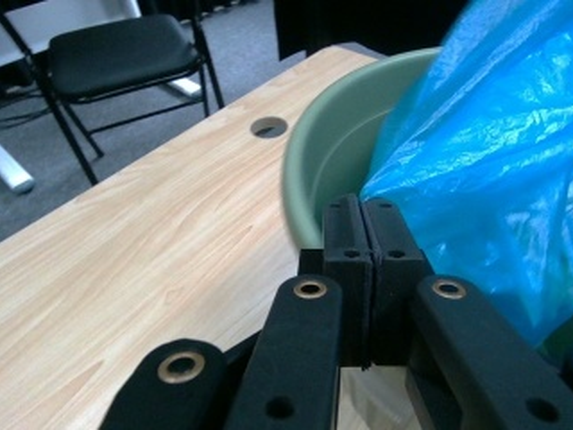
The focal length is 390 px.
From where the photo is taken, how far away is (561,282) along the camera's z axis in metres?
0.112

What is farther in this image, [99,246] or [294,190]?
[99,246]

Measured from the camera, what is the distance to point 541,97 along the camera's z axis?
0.455 ft

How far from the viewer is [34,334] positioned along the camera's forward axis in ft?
1.144

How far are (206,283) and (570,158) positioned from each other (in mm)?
307

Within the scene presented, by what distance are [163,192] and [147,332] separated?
0.564 feet

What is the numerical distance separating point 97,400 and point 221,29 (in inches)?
90.00

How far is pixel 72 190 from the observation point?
1.408 metres

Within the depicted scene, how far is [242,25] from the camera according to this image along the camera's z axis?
7.377 feet

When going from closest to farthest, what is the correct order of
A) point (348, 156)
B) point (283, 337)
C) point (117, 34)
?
point (283, 337)
point (348, 156)
point (117, 34)

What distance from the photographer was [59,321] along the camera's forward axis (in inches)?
13.95

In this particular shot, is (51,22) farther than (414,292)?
Yes

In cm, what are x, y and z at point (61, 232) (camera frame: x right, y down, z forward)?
(-23.4, 1.8, 42.7)

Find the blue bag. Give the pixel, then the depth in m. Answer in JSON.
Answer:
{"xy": [532, 153], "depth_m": 0.126}

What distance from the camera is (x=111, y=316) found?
353 mm

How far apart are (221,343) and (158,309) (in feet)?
0.226

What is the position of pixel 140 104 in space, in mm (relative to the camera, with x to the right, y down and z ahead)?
(-617, -471, 1716)

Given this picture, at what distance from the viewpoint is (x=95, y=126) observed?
1626 mm
